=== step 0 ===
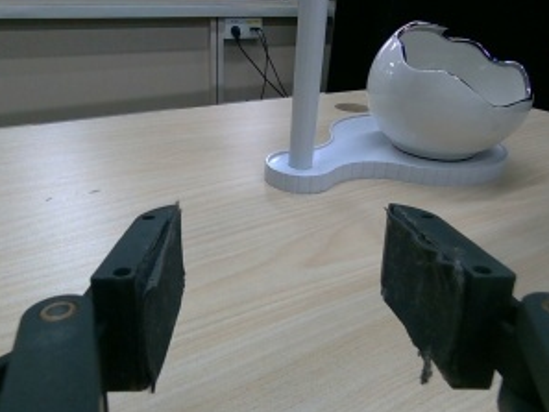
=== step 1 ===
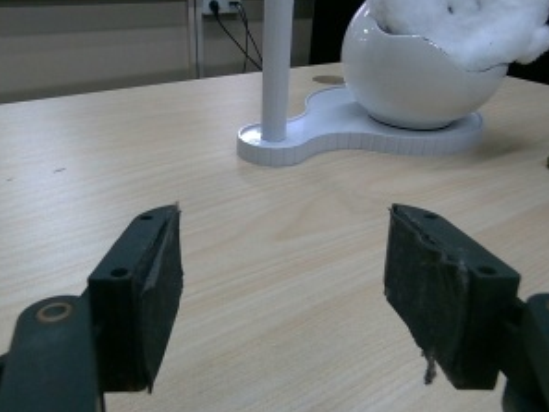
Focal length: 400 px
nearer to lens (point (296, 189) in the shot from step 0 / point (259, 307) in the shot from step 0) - Point (259, 307) in the shot from step 0.
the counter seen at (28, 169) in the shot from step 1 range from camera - 0.282 m.
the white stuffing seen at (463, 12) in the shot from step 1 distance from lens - 0.318 m.
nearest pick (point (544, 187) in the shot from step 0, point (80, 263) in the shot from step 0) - Point (80, 263) in the shot from step 0.
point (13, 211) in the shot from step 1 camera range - 0.234 m.
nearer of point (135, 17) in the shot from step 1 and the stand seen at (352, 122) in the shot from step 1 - The stand seen at (352, 122) in the shot from step 1.
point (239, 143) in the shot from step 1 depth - 0.316 m.
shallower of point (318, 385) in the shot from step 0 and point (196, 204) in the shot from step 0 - Point (318, 385) in the shot from step 0.
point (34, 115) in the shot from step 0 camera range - 1.324 m.
